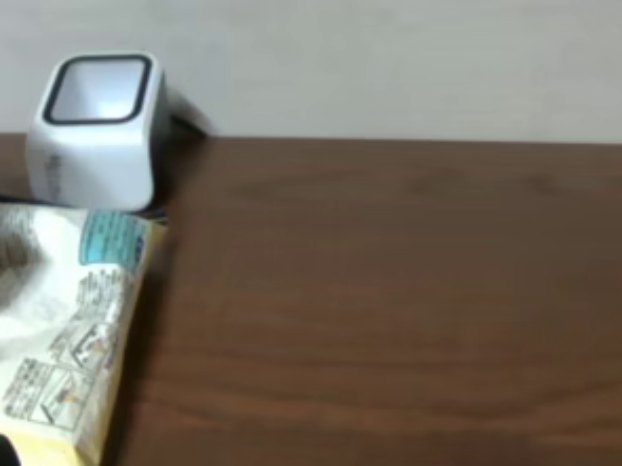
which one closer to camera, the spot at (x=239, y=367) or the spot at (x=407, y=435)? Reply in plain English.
Looks like the spot at (x=407, y=435).
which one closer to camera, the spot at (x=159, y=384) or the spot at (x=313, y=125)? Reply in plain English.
Looks like the spot at (x=159, y=384).
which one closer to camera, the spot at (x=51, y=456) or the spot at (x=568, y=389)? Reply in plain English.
Looks like the spot at (x=51, y=456).
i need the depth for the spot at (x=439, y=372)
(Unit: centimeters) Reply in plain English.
I'd estimate 34.5 cm.
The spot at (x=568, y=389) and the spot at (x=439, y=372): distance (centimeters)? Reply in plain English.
Just about 6.4 cm.
